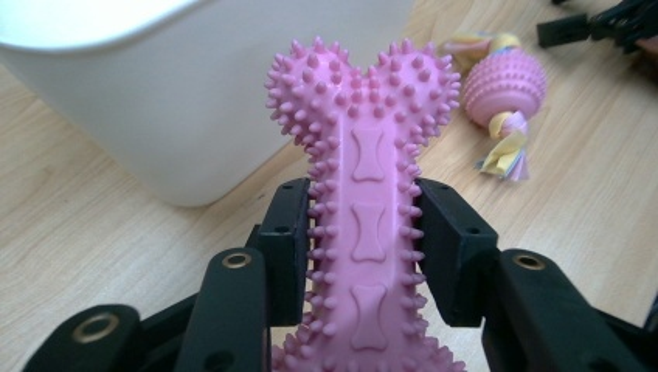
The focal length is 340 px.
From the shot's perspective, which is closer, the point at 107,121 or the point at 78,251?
the point at 107,121

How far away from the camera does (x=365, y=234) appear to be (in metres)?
0.072

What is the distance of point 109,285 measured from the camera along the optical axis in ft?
0.666

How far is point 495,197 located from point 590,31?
17.5 centimetres

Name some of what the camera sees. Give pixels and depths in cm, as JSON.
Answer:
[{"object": "pink spiky bone toy", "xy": [365, 225], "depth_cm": 7.3}]

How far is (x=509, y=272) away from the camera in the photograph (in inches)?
2.51

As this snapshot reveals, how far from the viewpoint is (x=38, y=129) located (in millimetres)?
239

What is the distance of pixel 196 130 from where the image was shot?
0.154 metres

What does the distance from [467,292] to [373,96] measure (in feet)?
0.161

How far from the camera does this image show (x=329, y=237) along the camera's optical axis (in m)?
0.073

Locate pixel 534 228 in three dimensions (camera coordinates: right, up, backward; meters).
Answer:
(0.152, -0.031, -0.248)

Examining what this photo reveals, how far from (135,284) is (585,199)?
0.330m

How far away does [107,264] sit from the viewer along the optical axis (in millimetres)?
208

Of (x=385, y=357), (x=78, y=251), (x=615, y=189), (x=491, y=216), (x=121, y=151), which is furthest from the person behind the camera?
(x=615, y=189)

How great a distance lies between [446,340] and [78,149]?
0.281 meters

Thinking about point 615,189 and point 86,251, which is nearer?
point 86,251

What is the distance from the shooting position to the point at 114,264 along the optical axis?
0.208 meters

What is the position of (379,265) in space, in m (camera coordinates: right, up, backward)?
(0.010, -0.017, -0.070)
